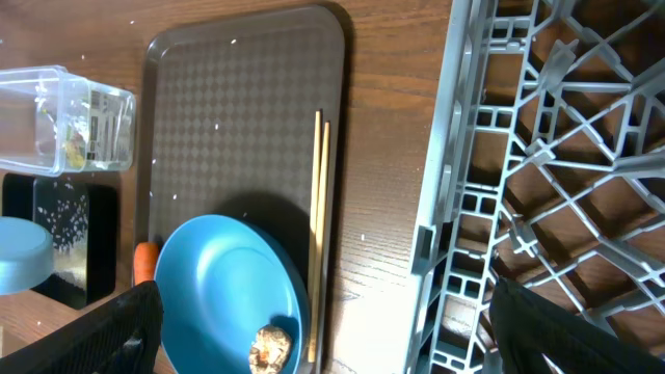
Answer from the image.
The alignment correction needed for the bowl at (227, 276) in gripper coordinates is 12.2 cm left and 19.0 cm down.
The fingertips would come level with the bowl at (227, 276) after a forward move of 24.2 cm.
